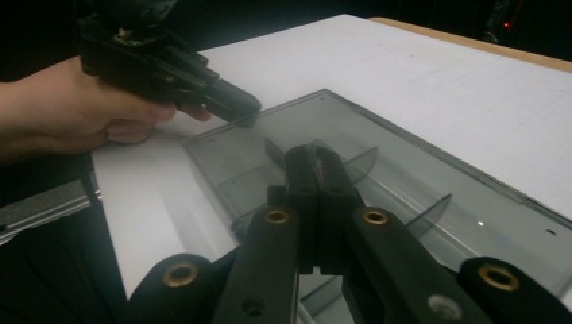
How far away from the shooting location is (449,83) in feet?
1.10

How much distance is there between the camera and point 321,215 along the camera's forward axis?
78 mm

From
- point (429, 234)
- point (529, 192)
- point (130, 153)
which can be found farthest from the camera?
point (130, 153)

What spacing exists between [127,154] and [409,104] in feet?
0.92

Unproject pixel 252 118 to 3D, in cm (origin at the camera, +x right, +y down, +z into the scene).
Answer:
(-2.2, -3.3, 21.8)

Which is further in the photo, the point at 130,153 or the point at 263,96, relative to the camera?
the point at 263,96

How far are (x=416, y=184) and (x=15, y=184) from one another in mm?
1498

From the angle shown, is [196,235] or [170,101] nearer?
[196,235]

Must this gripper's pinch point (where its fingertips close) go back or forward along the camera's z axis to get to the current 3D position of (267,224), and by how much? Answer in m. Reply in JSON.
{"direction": "back", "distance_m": 0.041}

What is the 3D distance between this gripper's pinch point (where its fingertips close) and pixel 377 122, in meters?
0.11

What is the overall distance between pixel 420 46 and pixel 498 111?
0.613ft

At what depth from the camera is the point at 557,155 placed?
0.763 feet

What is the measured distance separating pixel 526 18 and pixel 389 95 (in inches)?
65.39

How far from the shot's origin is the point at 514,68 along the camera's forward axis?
0.36 m

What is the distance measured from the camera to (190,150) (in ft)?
0.62

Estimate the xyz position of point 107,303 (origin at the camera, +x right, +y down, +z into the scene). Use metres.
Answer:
(-0.144, 0.116, 0.237)

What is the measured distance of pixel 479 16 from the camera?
1.41 meters

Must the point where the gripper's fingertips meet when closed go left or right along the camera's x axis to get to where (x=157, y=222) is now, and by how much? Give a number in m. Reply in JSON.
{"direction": "left", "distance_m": 0.095}

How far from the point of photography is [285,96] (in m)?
0.33

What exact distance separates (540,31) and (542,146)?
1.61m

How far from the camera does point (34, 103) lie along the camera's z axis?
0.21m

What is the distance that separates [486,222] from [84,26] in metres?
0.28

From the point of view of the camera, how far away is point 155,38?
0.670 feet

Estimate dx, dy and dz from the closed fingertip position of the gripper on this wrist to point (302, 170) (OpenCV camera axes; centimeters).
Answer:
(-0.3, -0.1, -1.9)

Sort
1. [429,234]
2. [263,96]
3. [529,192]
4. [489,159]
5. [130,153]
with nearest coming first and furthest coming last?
1. [429,234]
2. [529,192]
3. [489,159]
4. [130,153]
5. [263,96]

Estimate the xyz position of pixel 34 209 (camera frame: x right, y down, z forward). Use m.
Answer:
(-0.977, 0.188, 1.134)

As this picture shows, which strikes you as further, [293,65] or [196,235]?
[293,65]
